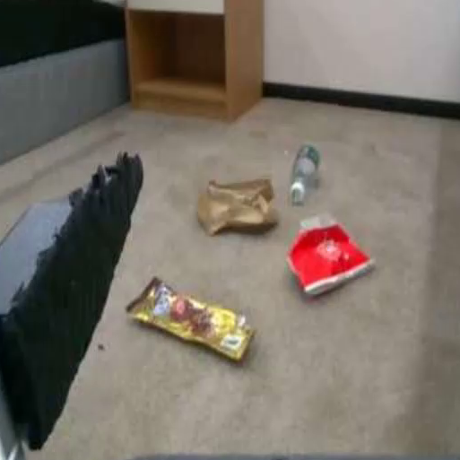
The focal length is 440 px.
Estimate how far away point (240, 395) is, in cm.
57.5
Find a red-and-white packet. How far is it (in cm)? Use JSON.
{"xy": [325, 258], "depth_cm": 77.2}
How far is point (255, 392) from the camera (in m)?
0.58
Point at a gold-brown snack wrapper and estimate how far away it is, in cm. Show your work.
Location: (217, 327)
Opposite edges: (182, 339), (198, 300)
Apparent span = √((198 - 182)² + (339 - 300)²) = 42 px
True span ≈ 6.2 cm
Depth = focal length × true span / apparent span = 440 × 6.2 / 42 = 65.0 cm
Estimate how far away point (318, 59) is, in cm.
168.9
